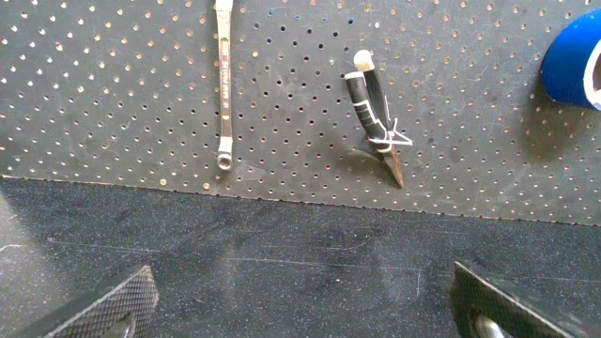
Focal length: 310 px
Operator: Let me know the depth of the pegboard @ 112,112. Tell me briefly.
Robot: Estimated at 13.0 inches.
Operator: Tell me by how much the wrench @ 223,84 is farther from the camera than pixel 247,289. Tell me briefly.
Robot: 1.7 inches, approximately.
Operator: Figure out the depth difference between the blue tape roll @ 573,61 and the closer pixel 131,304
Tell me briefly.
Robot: Around 7.6 inches deeper.
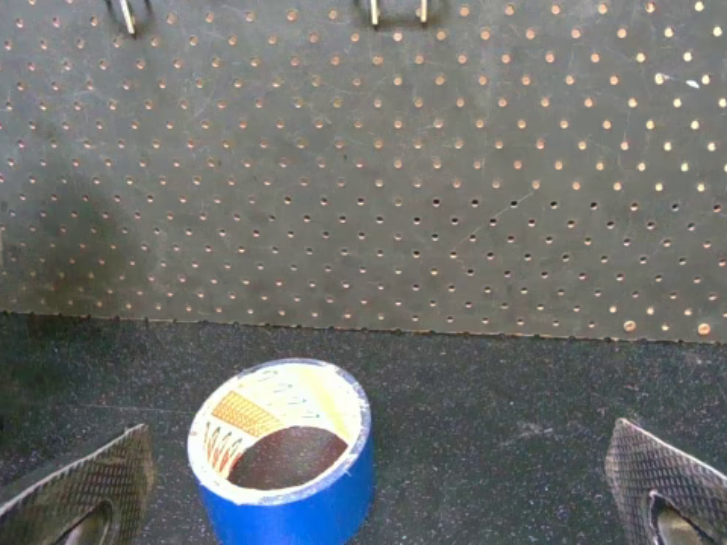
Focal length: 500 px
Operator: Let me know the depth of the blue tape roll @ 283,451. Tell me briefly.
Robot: Estimated at 11.2 inches.
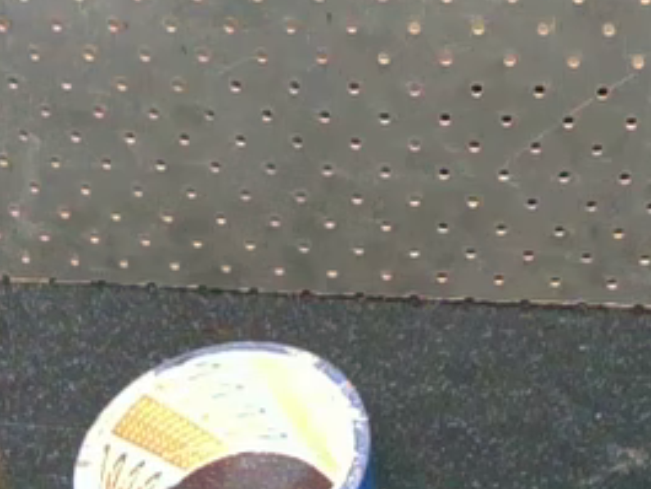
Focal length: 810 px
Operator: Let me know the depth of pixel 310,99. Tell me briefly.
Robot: Estimated at 13.6 inches.
